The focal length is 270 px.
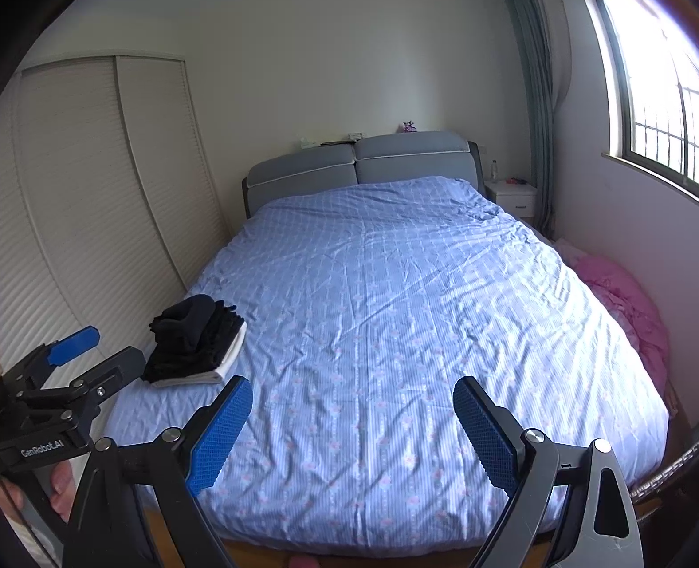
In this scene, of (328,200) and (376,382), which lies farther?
(328,200)

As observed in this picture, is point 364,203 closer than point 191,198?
Yes

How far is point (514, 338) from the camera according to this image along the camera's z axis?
1.998ft

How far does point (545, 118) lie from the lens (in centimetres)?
135.2

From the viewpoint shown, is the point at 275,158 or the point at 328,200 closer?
the point at 328,200

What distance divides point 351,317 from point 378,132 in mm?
1836

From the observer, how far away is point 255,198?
6.796 feet

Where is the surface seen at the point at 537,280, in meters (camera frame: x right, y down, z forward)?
(0.643, -0.020, 0.774)

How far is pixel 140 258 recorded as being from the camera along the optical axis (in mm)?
1456

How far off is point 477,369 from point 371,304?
38.3 centimetres

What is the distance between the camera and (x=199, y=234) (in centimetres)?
213.0

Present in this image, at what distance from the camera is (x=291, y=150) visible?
2.145 m

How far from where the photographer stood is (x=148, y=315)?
1489mm

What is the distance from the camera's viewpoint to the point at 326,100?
6.212ft

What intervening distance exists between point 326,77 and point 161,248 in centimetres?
186.5

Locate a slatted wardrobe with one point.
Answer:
(83, 216)

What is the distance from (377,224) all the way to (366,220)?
101 mm

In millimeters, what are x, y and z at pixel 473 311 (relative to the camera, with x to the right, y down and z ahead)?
(356, 76, 728)
